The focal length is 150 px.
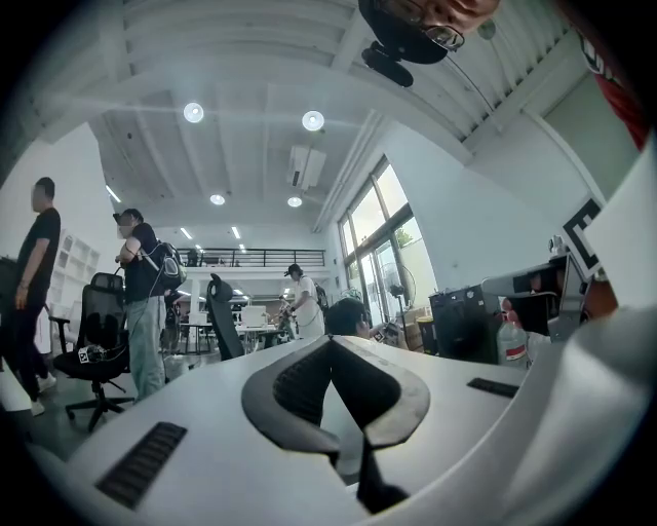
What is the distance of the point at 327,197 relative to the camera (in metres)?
5.725

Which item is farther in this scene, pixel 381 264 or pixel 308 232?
pixel 308 232

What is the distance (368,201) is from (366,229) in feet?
3.071

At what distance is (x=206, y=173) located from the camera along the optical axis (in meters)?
4.632

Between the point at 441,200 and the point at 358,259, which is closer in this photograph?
the point at 441,200

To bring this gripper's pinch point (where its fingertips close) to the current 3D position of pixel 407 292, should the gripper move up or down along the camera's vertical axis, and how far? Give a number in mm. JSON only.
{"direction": "down", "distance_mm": 665}

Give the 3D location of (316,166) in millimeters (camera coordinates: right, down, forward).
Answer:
(-382, -3135, 4755)

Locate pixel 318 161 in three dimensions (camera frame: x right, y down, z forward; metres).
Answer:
(-0.304, -3.209, 4.564)

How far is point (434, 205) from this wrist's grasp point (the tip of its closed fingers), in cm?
294.4

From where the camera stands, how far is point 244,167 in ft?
16.182

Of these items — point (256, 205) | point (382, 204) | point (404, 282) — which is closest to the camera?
point (404, 282)

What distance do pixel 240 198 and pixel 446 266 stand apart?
767.6cm

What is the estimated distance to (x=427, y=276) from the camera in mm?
2779

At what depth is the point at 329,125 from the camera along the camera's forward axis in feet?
12.440

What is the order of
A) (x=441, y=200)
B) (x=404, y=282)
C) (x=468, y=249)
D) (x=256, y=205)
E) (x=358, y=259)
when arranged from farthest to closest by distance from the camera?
(x=256, y=205) > (x=358, y=259) > (x=404, y=282) > (x=441, y=200) > (x=468, y=249)

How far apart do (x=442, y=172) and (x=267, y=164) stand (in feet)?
17.950

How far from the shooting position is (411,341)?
2192 millimetres

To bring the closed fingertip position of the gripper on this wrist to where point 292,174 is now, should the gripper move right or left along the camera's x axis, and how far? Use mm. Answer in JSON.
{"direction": "left", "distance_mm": 1260}

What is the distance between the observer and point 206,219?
18.386 feet

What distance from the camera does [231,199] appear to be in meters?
6.134

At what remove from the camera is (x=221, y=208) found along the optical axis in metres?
5.921

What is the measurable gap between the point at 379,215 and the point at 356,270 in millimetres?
2100

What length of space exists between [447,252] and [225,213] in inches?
304.24

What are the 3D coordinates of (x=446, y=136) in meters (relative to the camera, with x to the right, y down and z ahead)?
(1.352, -1.422, 1.227)

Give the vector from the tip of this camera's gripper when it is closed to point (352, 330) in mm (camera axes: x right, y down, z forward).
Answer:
(104, 267, 555)

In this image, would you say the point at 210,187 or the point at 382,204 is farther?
the point at 210,187

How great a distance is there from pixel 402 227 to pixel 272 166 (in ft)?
16.325
